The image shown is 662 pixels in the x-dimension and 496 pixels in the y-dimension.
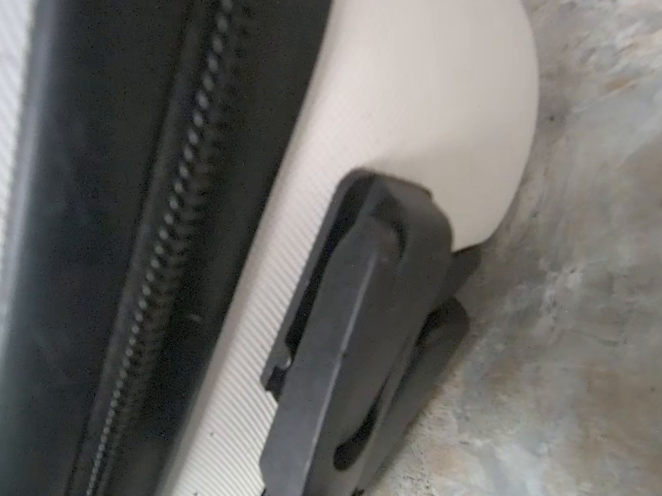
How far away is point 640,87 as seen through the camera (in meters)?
0.114

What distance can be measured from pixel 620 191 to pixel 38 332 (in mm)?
125

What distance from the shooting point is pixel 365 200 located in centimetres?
7.0

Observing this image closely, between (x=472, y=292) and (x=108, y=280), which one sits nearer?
(x=108, y=280)

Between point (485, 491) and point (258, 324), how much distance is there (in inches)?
3.58

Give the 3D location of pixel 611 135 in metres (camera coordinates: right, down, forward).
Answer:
(0.066, -0.024, 0.117)

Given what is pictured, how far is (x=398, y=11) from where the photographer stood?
0.239 ft

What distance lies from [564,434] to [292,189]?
94 mm

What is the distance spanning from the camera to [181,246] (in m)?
0.062

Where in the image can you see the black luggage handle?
[357, 320]

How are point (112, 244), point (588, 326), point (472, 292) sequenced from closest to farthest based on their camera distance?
point (112, 244) → point (588, 326) → point (472, 292)

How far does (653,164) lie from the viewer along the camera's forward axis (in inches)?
4.31

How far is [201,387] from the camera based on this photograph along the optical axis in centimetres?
7.7

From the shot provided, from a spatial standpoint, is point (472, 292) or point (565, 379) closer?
point (565, 379)

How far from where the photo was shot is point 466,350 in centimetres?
13.5

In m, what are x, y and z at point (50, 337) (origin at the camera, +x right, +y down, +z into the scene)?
(-0.041, 0.012, 0.058)

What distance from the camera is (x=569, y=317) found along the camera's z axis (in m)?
0.116

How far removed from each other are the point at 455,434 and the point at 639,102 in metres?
0.093
